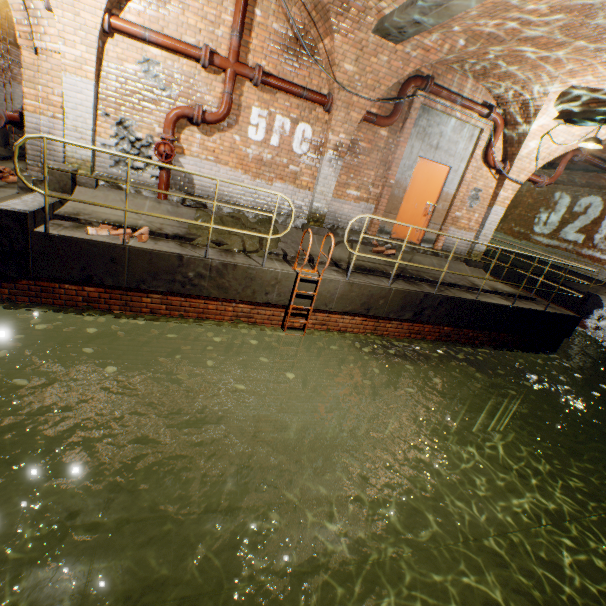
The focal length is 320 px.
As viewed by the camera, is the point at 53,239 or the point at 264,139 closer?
the point at 53,239

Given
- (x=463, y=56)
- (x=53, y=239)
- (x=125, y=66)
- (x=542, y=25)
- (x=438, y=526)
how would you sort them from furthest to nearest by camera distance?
(x=438, y=526), (x=463, y=56), (x=125, y=66), (x=542, y=25), (x=53, y=239)

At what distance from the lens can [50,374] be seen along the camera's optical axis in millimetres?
5533

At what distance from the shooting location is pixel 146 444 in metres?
6.74

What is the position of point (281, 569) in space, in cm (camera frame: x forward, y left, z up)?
(608, 41, -499)

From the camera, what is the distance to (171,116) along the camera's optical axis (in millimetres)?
6112

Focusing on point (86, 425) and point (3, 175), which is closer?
point (86, 425)

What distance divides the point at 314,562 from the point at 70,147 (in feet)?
30.1

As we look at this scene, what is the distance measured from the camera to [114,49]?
5.60m

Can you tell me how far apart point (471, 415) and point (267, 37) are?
1094 cm

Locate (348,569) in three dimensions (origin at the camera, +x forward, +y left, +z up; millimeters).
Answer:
(6484, -905, -5313)

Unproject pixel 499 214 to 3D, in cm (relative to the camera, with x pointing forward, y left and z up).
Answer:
(936, -573, 259)

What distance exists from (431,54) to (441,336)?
234 inches

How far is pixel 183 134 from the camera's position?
21.2ft

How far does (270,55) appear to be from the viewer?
6300mm

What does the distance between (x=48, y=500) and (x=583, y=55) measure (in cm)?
1224

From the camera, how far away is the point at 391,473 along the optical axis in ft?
27.6

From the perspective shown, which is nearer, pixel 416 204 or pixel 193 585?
pixel 193 585

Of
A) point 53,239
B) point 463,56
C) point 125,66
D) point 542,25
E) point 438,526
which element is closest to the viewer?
point 53,239

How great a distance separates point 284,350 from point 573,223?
1711 cm

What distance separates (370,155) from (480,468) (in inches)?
366

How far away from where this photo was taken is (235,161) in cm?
695

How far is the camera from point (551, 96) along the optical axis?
6871mm
